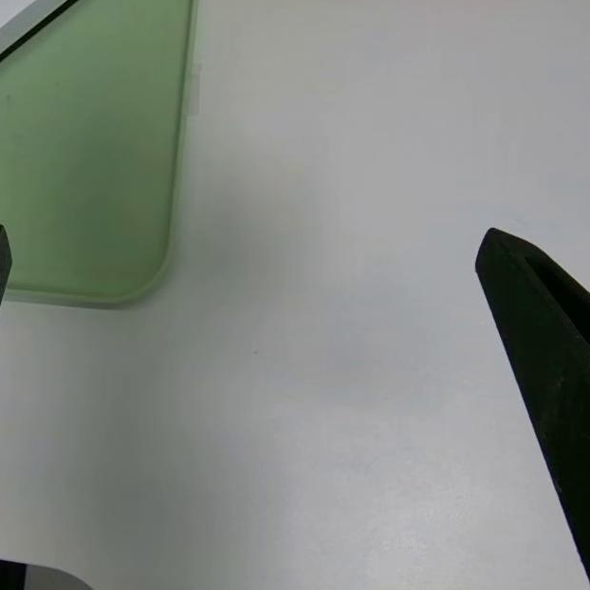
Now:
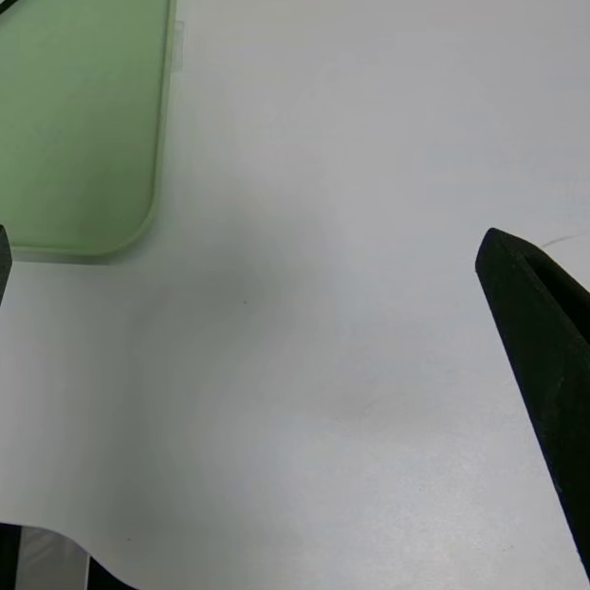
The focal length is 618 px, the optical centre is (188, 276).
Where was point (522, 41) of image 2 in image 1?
[540, 96]
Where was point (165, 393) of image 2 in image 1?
[176, 440]
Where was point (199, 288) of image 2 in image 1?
[212, 337]
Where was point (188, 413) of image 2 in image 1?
[199, 461]
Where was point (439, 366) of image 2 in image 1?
[449, 422]
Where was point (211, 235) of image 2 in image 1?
[224, 283]
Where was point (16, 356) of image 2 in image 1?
[28, 398]
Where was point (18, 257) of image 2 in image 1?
[31, 299]
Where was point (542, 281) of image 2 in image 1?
on the gripper
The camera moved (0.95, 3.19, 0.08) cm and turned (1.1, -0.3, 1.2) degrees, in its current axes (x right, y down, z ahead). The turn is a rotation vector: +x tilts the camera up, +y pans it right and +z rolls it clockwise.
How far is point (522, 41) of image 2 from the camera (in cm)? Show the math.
In image 1: (540, 96)
Lens distortion: small
Without the rotation = (540, 96) rotated by (-1.1, 0.3, -1.2) degrees = (539, 101)
Parallax in y = 101 - 41 = 60 px
Pixels from centre = 101 - 276 = -175 px
Depth = (focal length · move down - pixels from centre · move ahead) / parallax = (618 · 3.19 - (-175) · 0.08) / 60 = (1971.42 - (-14)) / 60 = 1985.42 / 60 = 33.1 cm
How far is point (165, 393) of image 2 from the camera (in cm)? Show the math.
In image 1: (176, 440)
Lens distortion: small
Without the rotation = (176, 440) rotated by (-1.1, 0.3, -1.2) degrees = (183, 453)
Parallax in y = 453 - 393 = 60 px
Pixels from centre = 453 - 276 = 177 px
Depth = (focal length · move down - pixels from centre · move ahead) / parallax = (618 · 3.19 - 177 · 0.08) / 60 = (1971.42 - 14.16) / 60 = 1957.26 / 60 = 32.6 cm
